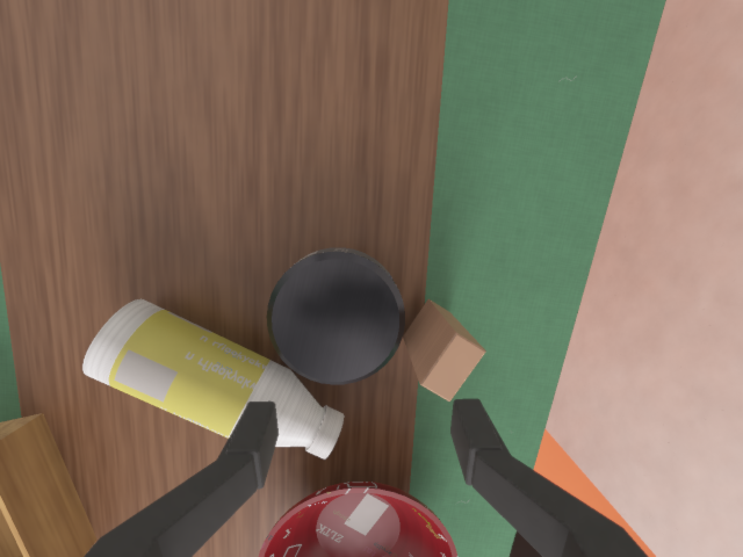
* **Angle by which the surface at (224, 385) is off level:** 32°
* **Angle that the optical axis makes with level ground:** 79°
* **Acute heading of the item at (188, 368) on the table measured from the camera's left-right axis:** 28°
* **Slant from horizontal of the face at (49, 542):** 90°
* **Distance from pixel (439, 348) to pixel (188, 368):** 14 centimeters
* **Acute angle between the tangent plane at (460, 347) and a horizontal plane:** 0°
